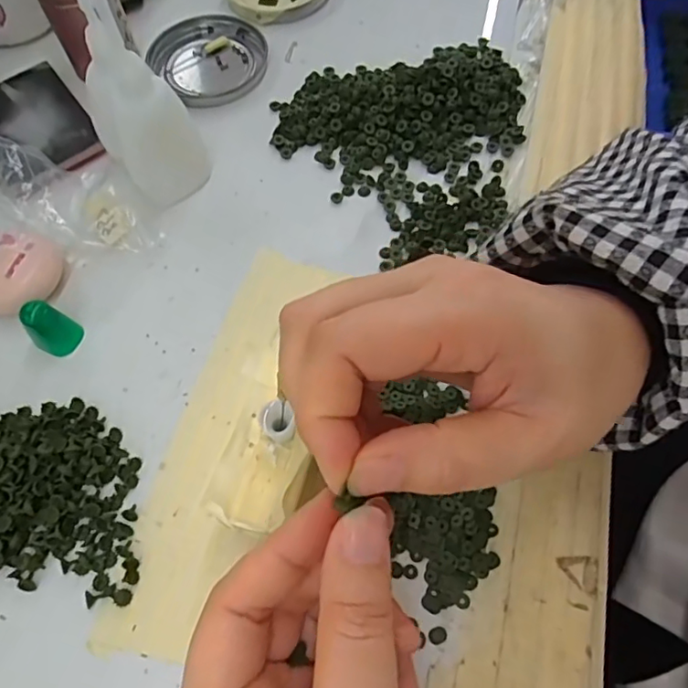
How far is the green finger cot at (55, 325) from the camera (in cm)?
27.8
